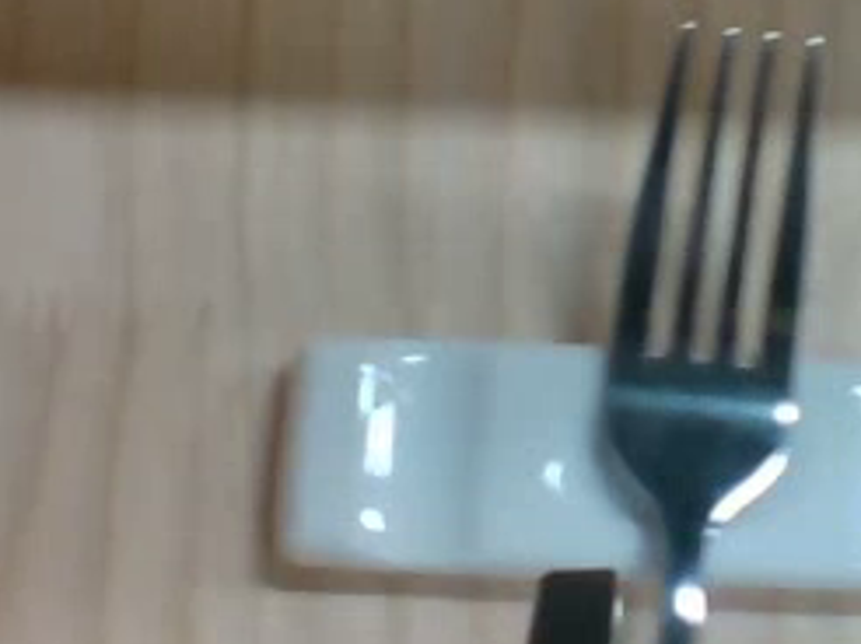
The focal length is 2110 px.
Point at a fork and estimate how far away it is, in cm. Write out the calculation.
Pixel: (701, 411)
Endpoints: (604, 421), (790, 435)
Size in the image = sqrt((790 - 604)^2 + (435 - 421)^2) = 187 px
Actual size ≈ 2.7 cm
Depth = focal length * actual size / size in the image = 2110 * 2.7 / 187 = 30.5 cm
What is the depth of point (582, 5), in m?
0.341
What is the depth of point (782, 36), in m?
0.343
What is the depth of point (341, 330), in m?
0.322
